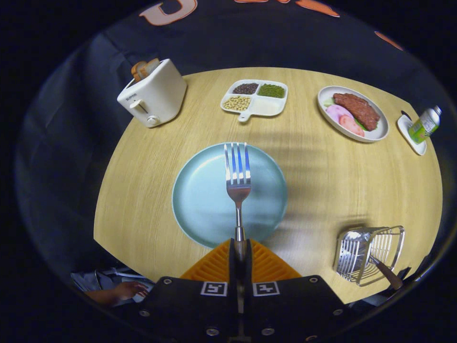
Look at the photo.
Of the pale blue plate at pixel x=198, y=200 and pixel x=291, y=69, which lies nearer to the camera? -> The pale blue plate at pixel x=198, y=200 is nearer.
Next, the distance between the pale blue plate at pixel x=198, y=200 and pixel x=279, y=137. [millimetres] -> The distance is about 219 mm.
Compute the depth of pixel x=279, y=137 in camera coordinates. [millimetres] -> Maybe 309 mm.
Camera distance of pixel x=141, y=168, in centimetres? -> Roughly 38.4 cm from the viewpoint.
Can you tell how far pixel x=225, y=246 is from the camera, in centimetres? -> Maybe 12.3 cm.
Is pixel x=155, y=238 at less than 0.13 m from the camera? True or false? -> False
